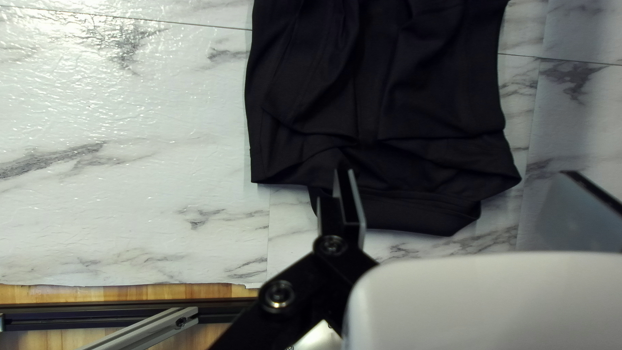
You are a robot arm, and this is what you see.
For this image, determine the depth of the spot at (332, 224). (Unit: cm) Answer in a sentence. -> In this image, the depth of the spot at (332, 224) is roughly 12.1 cm.
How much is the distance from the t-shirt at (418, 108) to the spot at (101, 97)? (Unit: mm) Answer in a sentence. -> The segment joining the t-shirt at (418, 108) and the spot at (101, 97) has a length of 322 mm.
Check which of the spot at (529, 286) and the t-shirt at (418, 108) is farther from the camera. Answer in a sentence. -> Of the spot at (529, 286) and the t-shirt at (418, 108), the camera is farther from the t-shirt at (418, 108).
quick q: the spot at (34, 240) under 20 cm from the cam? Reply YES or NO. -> NO.
